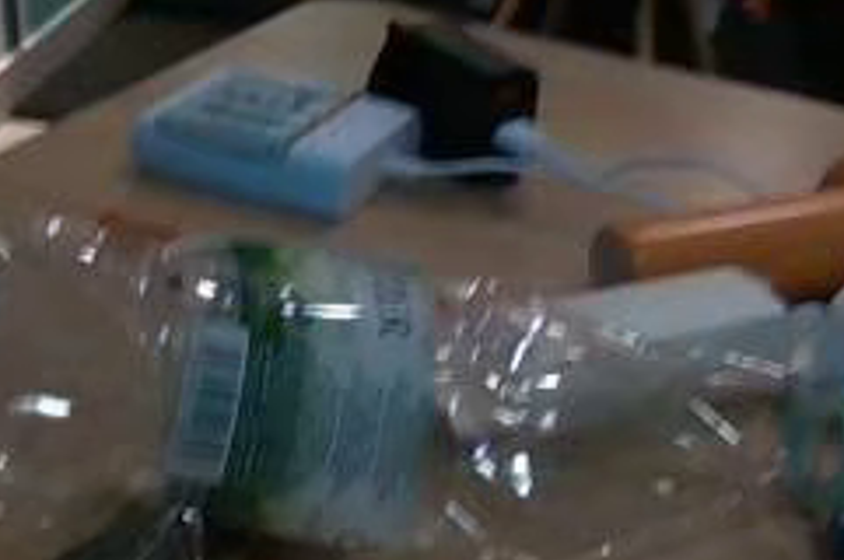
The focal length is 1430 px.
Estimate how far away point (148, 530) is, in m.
0.10
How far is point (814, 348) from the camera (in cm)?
37.1
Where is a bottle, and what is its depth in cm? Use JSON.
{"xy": [330, 397], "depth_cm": 27.4}
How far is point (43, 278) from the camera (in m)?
0.27
